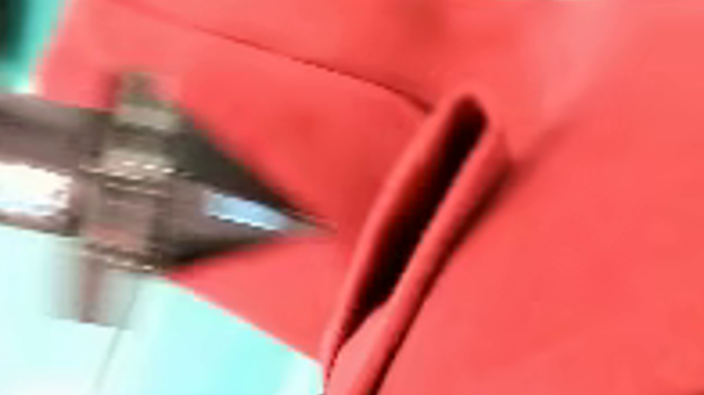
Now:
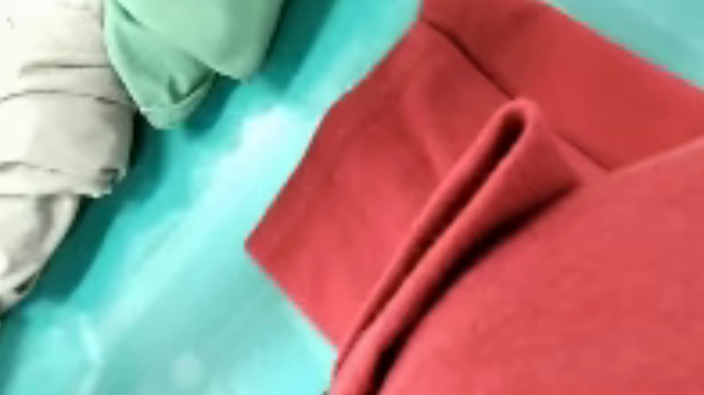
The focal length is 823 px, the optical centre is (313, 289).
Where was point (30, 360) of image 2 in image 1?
out of view
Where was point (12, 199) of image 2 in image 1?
out of view
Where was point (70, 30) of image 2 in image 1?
out of view
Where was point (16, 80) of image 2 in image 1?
out of view
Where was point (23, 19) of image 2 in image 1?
out of view
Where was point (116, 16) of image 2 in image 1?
out of view
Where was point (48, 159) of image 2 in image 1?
out of view
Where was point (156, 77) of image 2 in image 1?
out of view
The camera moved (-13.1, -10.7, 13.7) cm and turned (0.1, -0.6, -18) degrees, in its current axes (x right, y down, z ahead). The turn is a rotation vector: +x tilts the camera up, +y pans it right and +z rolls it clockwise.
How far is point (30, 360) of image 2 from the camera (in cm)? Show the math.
In image 1: out of view, so can't triangulate
Estimated depth: about 61.2 cm
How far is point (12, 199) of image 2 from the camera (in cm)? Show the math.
In image 1: out of view, so can't triangulate
Estimated depth: about 55.7 cm
